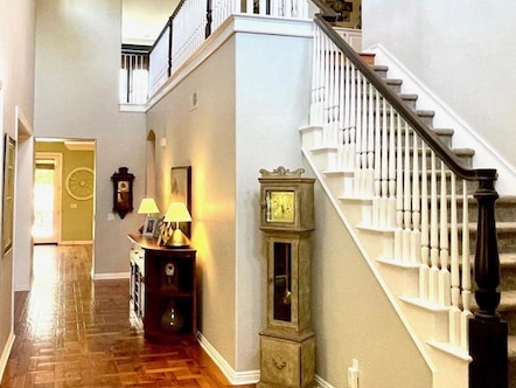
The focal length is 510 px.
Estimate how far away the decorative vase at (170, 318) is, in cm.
509.4
